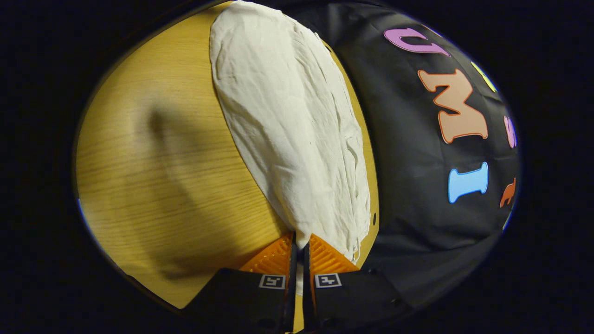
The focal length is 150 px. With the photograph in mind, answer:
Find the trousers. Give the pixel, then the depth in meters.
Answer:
(288, 130), 0.144 meters

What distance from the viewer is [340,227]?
218 millimetres

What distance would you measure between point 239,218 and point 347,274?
0.088 meters

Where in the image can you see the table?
(157, 176)

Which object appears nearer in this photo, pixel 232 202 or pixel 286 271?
pixel 286 271

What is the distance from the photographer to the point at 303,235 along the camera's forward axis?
124mm

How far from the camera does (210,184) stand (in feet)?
0.299

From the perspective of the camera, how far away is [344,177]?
22.6cm

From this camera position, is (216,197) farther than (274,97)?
No

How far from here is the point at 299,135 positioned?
0.536ft

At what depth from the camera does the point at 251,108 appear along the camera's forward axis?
0.359ft

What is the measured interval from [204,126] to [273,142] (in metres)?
0.058

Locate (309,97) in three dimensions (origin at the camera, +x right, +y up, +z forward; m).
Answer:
(0.017, 0.123, 0.196)

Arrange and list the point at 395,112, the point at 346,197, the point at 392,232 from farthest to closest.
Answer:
the point at 392,232 > the point at 395,112 > the point at 346,197

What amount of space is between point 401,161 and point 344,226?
52.5cm

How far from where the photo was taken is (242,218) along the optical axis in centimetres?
10.6

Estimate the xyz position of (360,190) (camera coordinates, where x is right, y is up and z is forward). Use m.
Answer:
(0.161, -0.059, 0.353)

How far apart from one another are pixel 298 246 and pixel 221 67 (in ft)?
0.630

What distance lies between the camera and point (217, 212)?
0.300ft
